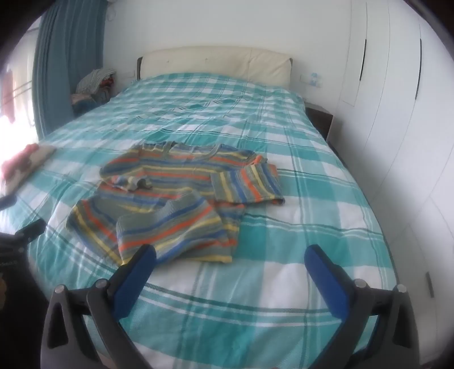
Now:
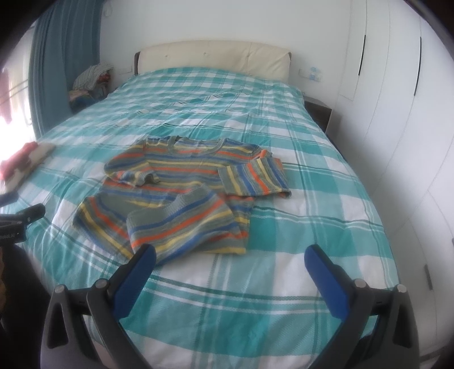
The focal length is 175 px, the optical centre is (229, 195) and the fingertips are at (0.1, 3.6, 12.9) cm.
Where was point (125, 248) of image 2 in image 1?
[113, 251]
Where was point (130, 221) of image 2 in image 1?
[119, 225]
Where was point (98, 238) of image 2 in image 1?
[88, 240]
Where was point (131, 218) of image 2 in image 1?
[120, 222]
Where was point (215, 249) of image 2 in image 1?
[201, 256]
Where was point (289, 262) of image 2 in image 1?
[279, 272]
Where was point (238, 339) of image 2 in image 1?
[220, 349]
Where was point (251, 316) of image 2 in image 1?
[235, 327]
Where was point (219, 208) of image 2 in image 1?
[208, 214]
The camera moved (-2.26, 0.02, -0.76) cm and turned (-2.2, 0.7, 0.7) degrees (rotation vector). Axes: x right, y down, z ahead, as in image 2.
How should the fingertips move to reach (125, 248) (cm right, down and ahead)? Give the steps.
In image 1: (113, 251)
Lens distortion: too large to triangulate
Depth by eye ≈ 23.6 cm
Right of the camera ≈ -16.7 cm
Down from the camera ≈ 8.6 cm
From the fingertips = (right, down, depth) − fingertips = (-16.7, 8.6, 23.6) − (0.1, 3.6, 12.9) = (-16.8, 5.0, 10.7) cm
Would closing now pinch that exact spot? no
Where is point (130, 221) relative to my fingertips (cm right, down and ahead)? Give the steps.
In image 1: (119, 225)
Lens distortion: too large to triangulate
Depth by eye ≈ 25.5 cm
Right of the camera ≈ -16.5 cm
Down from the camera ≈ 4.4 cm
From the fingertips = (right, down, depth) − fingertips = (-16.5, 4.4, 25.5) − (0.1, 3.6, 12.9) = (-16.6, 0.8, 12.6) cm
Would closing now pinch that exact spot? no
